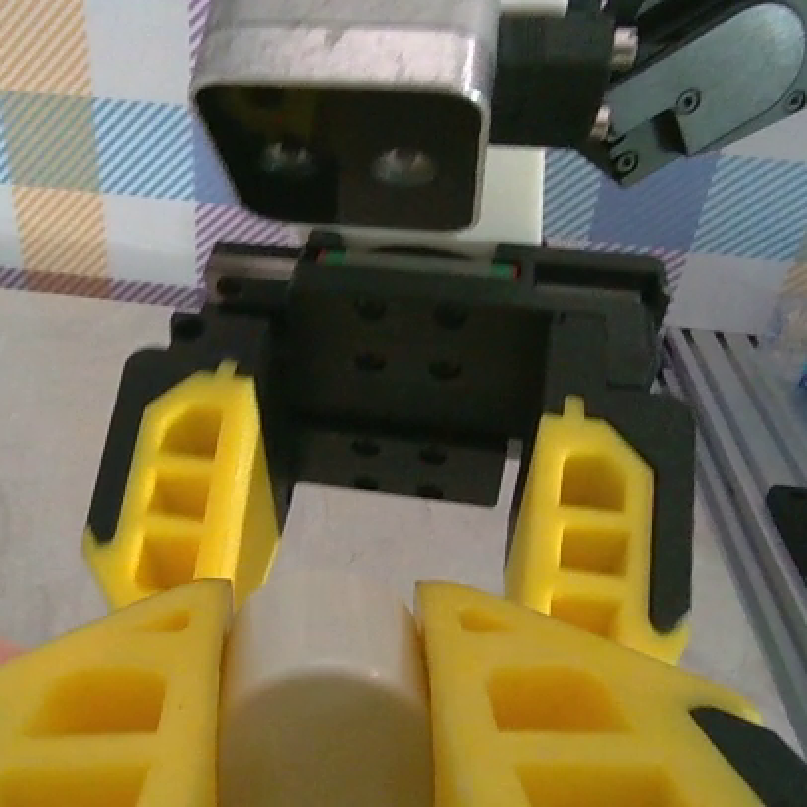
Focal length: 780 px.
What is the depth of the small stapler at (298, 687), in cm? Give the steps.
Actual size ≈ 1.9 cm
Opposite edges: (223, 687), (426, 687)
Size in pixels = 426 - 223 = 203 px
Distance from the camera = focal length · actual size / size in pixels = 780 · 1.9 / 203 = 7.3 cm
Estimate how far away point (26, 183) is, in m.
0.728
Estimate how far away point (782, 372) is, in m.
0.634
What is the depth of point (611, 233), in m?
0.678
